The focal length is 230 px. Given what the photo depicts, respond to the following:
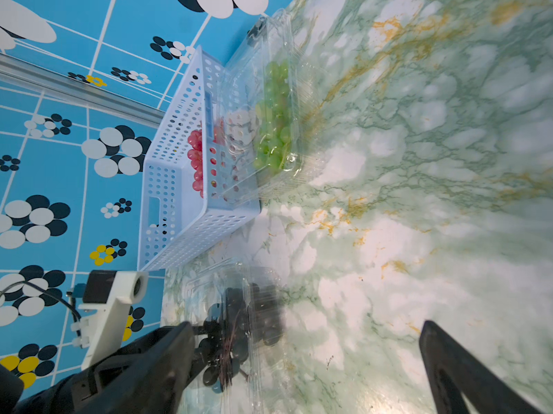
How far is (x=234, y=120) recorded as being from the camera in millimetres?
342

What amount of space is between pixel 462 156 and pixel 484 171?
16 millimetres

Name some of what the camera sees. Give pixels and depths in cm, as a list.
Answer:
- pale blue perforated basket [171, 186]: 58.8 cm

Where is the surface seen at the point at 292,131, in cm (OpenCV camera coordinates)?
(2.0, -7.9, 25.6)

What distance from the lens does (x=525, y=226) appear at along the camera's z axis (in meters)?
0.12

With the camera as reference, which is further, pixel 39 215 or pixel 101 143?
pixel 101 143

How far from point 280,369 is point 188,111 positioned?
0.43 m

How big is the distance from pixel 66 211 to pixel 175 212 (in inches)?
9.86

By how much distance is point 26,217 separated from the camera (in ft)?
1.81

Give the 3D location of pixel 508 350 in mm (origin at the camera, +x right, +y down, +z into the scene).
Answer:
(131, 75, 118)

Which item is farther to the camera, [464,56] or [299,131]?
[299,131]

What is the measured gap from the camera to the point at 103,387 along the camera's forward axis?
23.8 cm

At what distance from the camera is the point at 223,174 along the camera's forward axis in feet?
0.96

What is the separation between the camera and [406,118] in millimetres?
177

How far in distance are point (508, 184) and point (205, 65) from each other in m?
0.36

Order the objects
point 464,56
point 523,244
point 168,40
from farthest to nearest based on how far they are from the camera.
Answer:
point 168,40 > point 464,56 > point 523,244

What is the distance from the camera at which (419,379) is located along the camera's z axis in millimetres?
151

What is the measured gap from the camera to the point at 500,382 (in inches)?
2.22
